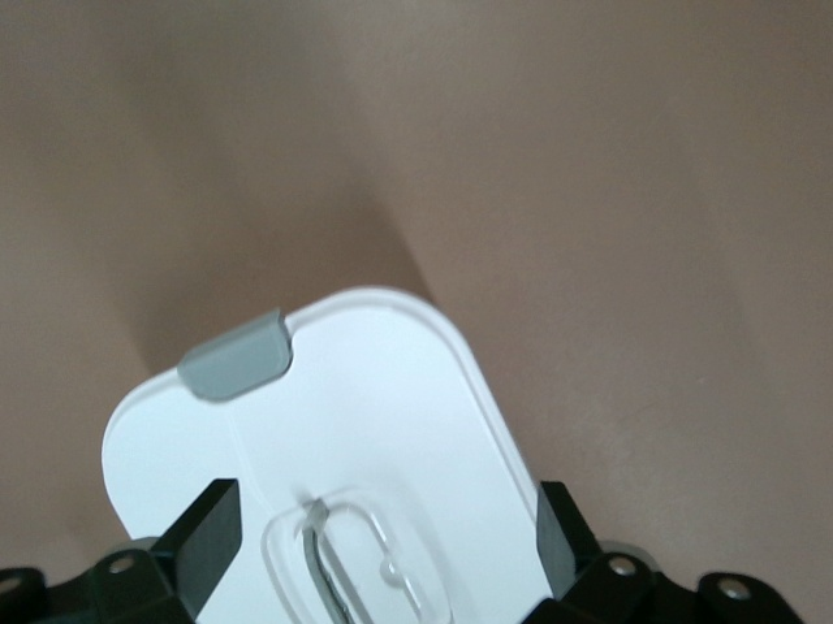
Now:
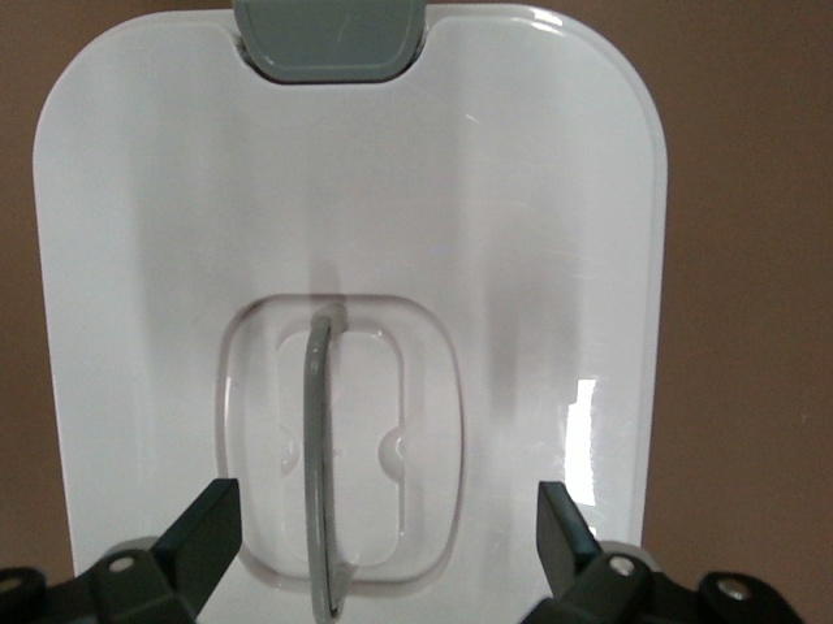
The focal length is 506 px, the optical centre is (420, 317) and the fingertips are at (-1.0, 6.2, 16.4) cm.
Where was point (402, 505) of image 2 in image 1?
[412, 599]
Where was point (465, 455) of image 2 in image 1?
[434, 555]
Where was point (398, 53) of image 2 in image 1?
[281, 359]
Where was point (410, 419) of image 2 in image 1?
[392, 547]
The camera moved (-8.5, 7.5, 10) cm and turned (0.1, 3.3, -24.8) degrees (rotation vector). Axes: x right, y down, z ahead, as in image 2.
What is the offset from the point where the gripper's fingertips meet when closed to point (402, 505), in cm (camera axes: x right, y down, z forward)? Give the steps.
In image 1: (412, 599)
Lens distortion: small
With the camera's turn undone = (412, 599) rotated by (-0.1, -3.3, 24.8) degrees = (265, 567)
Disparity in x = 265 − 402 = -137 px
Pixels from centre = 265 − 420 = -155 px
Depth = (focal length × move right − pixels from centre × move ahead) / disparity = (506 × (-8.5) − (-155) × 10) / (-137) = (-4301 − (-1550)) / (-137) = -2751 / (-137) = 20.1 cm
Right of the camera = (x − centre x) × depth / focal length = (402 − 420) × 20.1 / 506 = -0.7 cm
Down from the camera = (y − centre y) × depth / focal length = (505 − 317) × 20.1 / 506 = 7.5 cm
Offset = (right, down, depth) − fingertips = (-0.7, 7.5, 20.1) − (-1.0, 6.2, 16.4) = (0.3, 1.3, 3.7) cm
Would closing now pinch that exact spot? no
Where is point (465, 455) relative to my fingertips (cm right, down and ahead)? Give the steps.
In image 1: (434, 555)
Lens distortion: small
With the camera's turn undone = (434, 555) rotated by (-0.1, -3.3, 24.8) degrees = (304, 535)
Disparity in x = 304 − 465 = -161 px
Pixels from centre = 304 − 420 = -116 px
Depth = (focal length × move right − pixels from centre × move ahead) / disparity = (506 × (-8.5) − (-116) × 10) / (-161) = (-4301 − (-1160)) / (-161) = -3141 / (-161) = 19.5 cm
Right of the camera = (x − centre x) × depth / focal length = (465 − 420) × 19.5 / 506 = 1.7 cm
Down from the camera = (y − centre y) × depth / focal length = (455 − 317) × 19.5 / 506 = 5.3 cm
Offset = (right, down, depth) − fingertips = (1.7, 5.3, 19.5) − (-1.0, 6.2, 16.4) = (2.7, -0.9, 3.1) cm
Would closing now pinch that exact spot? no
